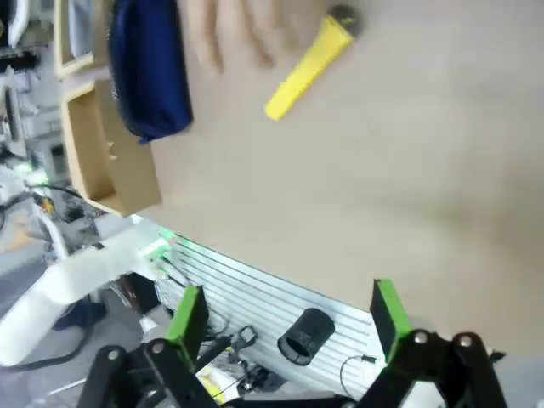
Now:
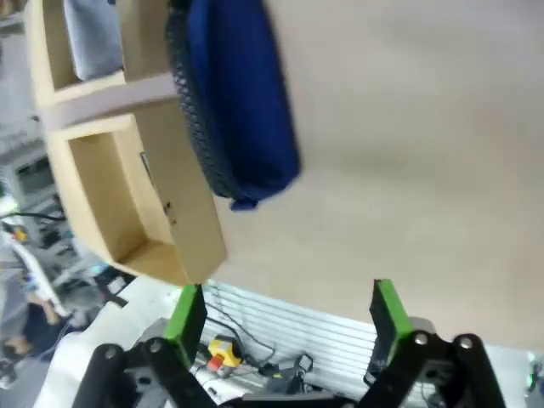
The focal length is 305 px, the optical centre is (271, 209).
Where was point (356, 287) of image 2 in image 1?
[239, 227]
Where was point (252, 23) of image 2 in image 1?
[159, 19]
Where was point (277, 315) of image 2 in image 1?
[226, 282]
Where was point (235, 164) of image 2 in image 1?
[137, 108]
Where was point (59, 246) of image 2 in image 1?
[81, 223]
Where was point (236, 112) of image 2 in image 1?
[142, 76]
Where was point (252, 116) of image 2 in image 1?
[153, 79]
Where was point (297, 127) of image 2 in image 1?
[191, 89]
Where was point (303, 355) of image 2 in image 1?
[248, 327]
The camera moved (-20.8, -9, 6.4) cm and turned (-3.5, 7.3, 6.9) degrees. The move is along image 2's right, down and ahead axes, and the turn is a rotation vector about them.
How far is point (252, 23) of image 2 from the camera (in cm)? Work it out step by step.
In image 1: (159, 19)
Lens distortion: too large to triangulate
Depth ≈ 23.4 cm
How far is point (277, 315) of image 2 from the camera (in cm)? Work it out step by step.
In image 1: (226, 282)
Lens distortion: small
With the camera's turn undone = (226, 282) rotated by (3.5, -7.3, -6.9) degrees = (194, 271)
Parallax in x = 194 - 277 = -83 px
Pixels from centre = 194 - 271 = -77 px
Depth = (focal length · move right - pixels from centre · move ahead) / parallax = (305 · (-20.8) - (-77) · 6.4) / (-83) = (-6344 - (-492.8)) / (-83) = -5851.2 / (-83) = 70.5 cm
